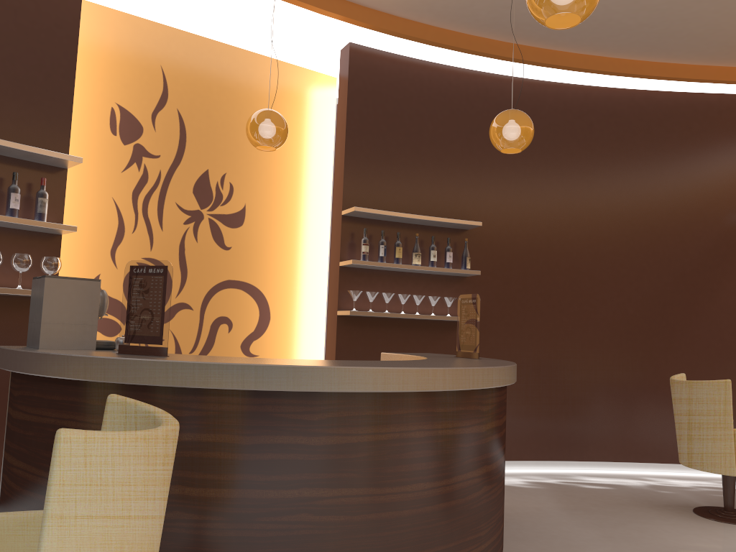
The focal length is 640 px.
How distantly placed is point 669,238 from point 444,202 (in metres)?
2.33

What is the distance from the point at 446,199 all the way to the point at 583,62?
1915 mm

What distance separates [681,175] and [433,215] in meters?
2.62

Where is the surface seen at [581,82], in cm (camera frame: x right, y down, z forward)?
(218, -198, 652)

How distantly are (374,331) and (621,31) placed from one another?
136 inches

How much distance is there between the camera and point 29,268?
3.93 m

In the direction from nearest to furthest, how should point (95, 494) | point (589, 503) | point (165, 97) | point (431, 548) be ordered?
point (95, 494) → point (431, 548) → point (589, 503) → point (165, 97)

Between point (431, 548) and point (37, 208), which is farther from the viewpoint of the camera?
point (37, 208)

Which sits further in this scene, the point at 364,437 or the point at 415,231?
the point at 415,231

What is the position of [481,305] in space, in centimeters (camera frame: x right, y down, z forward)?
(106, 28, 599)

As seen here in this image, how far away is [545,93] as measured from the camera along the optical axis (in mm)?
6319

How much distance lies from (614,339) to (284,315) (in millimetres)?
3196

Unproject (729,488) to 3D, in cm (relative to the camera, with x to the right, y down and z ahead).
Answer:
(266, 156, 469)

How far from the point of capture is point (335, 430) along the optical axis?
8.35 ft

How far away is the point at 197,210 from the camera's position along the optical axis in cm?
557

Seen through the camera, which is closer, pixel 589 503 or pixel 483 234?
pixel 589 503

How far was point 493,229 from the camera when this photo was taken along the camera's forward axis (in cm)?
608

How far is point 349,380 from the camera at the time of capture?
8.29 ft

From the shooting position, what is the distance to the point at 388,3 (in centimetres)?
536

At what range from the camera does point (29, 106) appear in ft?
13.5

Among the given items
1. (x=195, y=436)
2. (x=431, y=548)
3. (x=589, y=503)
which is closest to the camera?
(x=195, y=436)

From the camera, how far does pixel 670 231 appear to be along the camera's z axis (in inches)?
249

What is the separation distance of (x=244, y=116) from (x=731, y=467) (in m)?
4.83
